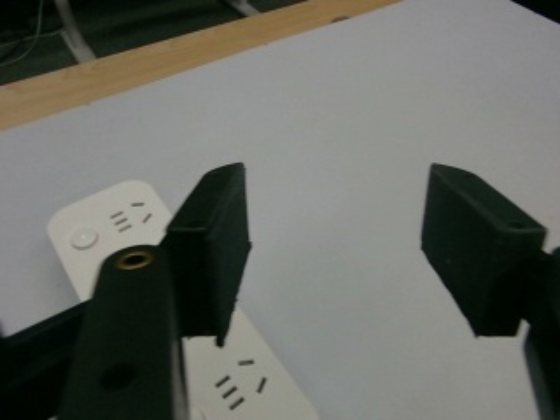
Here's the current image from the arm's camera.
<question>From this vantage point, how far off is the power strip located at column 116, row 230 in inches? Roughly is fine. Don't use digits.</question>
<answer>ten inches</answer>
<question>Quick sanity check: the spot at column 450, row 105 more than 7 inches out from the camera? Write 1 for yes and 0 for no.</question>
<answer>1</answer>
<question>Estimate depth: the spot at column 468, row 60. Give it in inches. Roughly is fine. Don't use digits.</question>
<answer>eighteen inches</answer>
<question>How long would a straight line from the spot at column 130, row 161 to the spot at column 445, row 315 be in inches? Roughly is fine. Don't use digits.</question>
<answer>eleven inches</answer>
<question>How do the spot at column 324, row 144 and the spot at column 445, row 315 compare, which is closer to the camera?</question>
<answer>the spot at column 445, row 315</answer>
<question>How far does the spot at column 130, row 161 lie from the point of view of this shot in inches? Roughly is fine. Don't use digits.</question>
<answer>thirteen inches</answer>
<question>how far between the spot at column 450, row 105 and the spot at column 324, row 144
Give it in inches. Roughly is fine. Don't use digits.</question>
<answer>six inches</answer>
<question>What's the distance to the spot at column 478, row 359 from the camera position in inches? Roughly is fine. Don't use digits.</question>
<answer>nine inches</answer>
